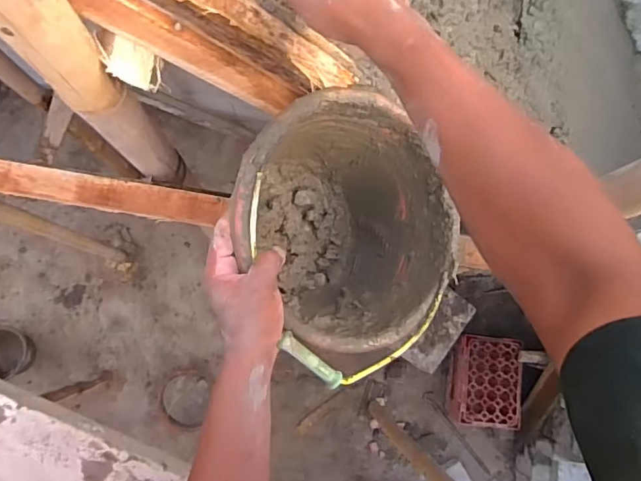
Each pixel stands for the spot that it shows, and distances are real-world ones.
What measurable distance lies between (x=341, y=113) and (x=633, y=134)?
152.8cm

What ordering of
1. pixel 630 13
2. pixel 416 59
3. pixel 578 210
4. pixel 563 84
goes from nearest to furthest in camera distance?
pixel 578 210 < pixel 416 59 < pixel 563 84 < pixel 630 13

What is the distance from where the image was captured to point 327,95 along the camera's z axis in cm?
54.3

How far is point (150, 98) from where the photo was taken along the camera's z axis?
141.7cm

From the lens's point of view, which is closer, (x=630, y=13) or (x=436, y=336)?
(x=630, y=13)

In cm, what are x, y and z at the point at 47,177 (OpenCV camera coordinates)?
(-40.2, -9.2, 75.5)

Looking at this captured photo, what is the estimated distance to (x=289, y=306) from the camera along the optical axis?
1.762ft

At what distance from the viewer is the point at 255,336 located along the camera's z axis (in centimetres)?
46.6

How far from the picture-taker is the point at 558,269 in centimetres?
30.9

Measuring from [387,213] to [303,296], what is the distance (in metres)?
0.170

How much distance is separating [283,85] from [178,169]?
336mm

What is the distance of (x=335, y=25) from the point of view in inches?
14.87

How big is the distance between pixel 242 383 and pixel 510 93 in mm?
744

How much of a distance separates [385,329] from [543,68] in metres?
0.769

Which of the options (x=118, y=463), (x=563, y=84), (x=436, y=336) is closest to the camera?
(x=118, y=463)

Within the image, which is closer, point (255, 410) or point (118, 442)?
point (255, 410)

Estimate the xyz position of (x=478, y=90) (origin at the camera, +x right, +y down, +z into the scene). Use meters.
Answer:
(0.111, -0.105, 0.346)

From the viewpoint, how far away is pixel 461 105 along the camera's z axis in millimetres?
336

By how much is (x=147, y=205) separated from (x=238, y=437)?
42.9 centimetres

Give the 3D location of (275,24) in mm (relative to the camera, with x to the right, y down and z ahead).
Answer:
(-43, -205, 478)

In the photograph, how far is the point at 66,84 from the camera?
473mm

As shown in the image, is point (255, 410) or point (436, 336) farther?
point (436, 336)

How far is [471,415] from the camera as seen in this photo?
8.631 ft
